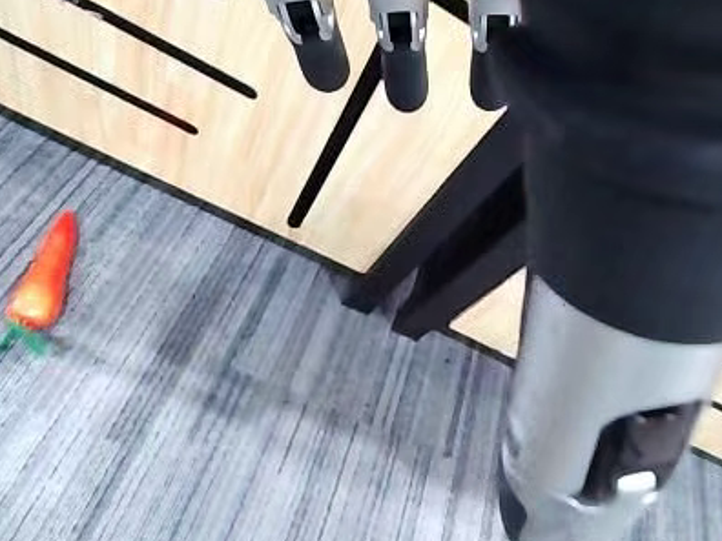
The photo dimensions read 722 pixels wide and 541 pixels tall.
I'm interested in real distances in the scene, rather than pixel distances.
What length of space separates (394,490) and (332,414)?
0.125m

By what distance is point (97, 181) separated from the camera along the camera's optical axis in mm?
773

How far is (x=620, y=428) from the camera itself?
0.078 m

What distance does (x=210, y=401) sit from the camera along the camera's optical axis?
2.303 feet

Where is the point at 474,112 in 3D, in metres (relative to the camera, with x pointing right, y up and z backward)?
(0.096, 0.135, -0.453)

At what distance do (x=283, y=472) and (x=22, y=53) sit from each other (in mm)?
518

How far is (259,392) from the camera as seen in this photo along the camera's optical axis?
2.375ft

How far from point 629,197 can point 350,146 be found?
0.502 m

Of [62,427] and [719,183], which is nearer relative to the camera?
[719,183]

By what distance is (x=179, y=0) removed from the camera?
0.466 meters

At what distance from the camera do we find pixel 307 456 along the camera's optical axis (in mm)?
710

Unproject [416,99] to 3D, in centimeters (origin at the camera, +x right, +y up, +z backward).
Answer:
(2.0, 6.2, -19.5)

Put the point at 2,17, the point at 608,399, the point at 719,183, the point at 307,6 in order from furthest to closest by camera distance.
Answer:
the point at 2,17, the point at 307,6, the point at 608,399, the point at 719,183

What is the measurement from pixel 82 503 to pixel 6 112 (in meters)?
0.484

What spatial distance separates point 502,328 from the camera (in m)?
0.742

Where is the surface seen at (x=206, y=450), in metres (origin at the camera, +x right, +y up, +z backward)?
(-0.167, -0.201, -0.679)

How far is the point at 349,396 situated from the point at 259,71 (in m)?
0.432

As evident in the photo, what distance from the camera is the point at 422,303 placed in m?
0.742

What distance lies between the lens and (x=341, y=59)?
0.565 ft

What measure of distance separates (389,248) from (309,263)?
189 mm

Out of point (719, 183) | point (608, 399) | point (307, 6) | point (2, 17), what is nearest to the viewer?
point (719, 183)

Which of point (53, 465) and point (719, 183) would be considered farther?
point (53, 465)

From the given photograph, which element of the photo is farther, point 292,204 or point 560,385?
point 292,204
